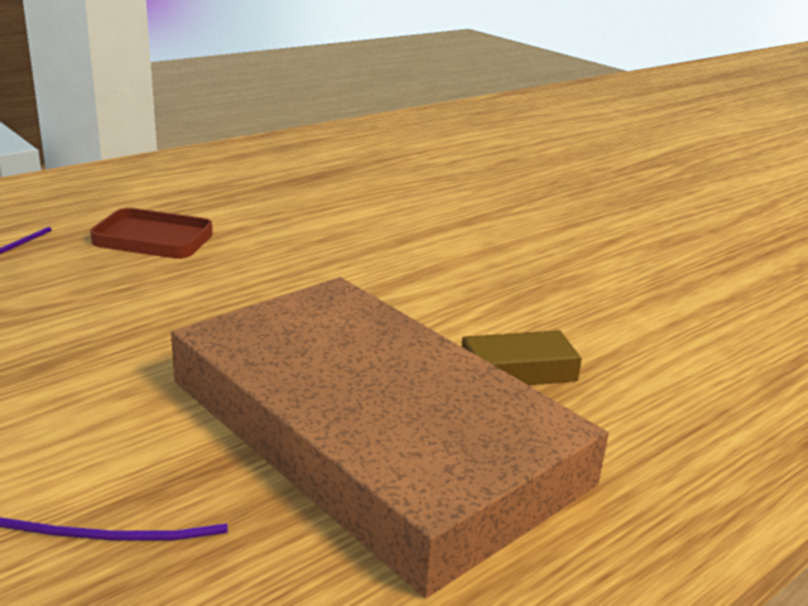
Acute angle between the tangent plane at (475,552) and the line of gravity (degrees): 0 degrees
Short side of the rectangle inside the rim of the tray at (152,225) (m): 0.052 metres
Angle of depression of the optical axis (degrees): 28 degrees
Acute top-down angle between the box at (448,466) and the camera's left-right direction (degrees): 48 degrees
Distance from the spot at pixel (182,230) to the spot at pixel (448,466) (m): 0.374 metres
